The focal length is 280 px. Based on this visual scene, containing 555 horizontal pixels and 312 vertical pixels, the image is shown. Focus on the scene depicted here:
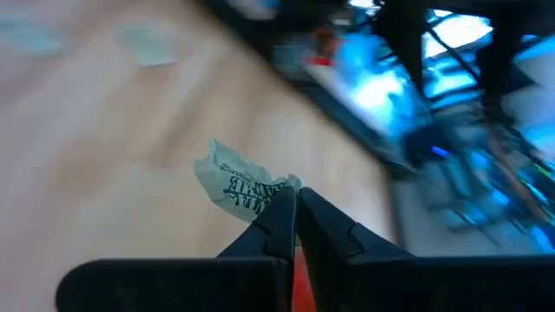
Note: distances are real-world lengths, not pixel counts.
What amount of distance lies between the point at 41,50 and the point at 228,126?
0.594 ft

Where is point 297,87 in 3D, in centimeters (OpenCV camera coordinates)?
(3.7, -11.9, 49.2)

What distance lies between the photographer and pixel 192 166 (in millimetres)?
279

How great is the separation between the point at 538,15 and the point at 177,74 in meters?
0.305

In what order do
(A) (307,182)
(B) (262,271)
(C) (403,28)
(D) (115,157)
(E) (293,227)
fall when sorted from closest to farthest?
(B) (262,271) → (E) (293,227) → (C) (403,28) → (D) (115,157) → (A) (307,182)

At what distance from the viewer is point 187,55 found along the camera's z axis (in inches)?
13.48

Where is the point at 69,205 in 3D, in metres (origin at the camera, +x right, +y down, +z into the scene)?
(-0.145, 0.036, 0.197)

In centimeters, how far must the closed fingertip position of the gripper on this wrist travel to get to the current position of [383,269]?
6.7

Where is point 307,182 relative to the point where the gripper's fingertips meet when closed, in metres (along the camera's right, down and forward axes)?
(0.034, 0.019, 0.285)

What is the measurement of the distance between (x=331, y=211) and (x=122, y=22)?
32.1 cm

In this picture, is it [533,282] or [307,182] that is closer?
[533,282]

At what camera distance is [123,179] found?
22.9 cm

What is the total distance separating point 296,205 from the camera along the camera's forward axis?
0.090m

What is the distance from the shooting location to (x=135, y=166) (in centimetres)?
24.0

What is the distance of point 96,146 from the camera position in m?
0.226

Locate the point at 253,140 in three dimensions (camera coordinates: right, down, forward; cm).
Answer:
(-2.7, -1.8, 35.6)

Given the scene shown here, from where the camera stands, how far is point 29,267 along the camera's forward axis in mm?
170

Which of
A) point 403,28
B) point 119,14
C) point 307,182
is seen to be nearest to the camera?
point 403,28

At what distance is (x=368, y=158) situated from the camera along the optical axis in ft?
1.855

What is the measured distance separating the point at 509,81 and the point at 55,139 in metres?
0.314

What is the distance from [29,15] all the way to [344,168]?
430mm

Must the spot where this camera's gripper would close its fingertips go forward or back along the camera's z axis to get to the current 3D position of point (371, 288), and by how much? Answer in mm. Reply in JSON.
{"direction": "back", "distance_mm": 62}

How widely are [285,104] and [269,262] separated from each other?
1.373 ft

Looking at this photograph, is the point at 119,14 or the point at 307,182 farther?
the point at 307,182

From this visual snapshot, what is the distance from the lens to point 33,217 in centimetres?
18.1

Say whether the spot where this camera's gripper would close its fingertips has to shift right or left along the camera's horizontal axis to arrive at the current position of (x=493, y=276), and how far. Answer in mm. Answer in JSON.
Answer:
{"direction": "right", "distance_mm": 18}

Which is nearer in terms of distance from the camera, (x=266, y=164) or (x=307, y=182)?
(x=266, y=164)
